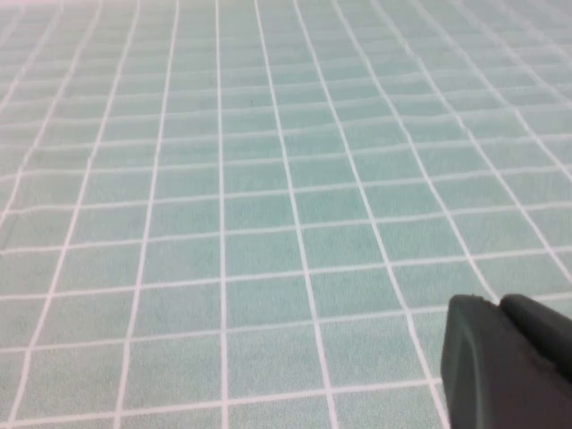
What's the distance to the surface at <565, 127> from the camera position? Tell me briefly.
Answer: The camera is separated from the surface at <565, 127> by 16.3 in.
Measure how far the surface at <217, 284> and the surface at <565, 127> are from each other. Tell me briefly.
Answer: The surface at <217, 284> and the surface at <565, 127> are 11.6 in apart.
The surface at <485, 26> vs the surface at <365, 273>: how much deeper into the scene is the first? Tell me briefly.
Answer: The depth of the surface at <485, 26> exceeds that of the surface at <365, 273> by 10.0 in.
How far away does the surface at <149, 126> sit from the point where this was shot? Tell me briefly.
Answer: In camera coordinates, the surface at <149, 126> has a depth of 16.8 in.
Is the distance from the camera to the surface at <512, 75> greater than the distance to the surface at <217, 284>?
Answer: yep
What is the distance between the camera and the surface at <493, 235>? Tell me briefly.
Answer: The camera sees the surface at <493, 235> at a depth of 12.8 in.
how far between the surface at <512, 75> and the surface at <493, 235>
Tell me briefly.
Answer: The distance from the surface at <512, 75> to the surface at <493, 235> is 8.6 in.
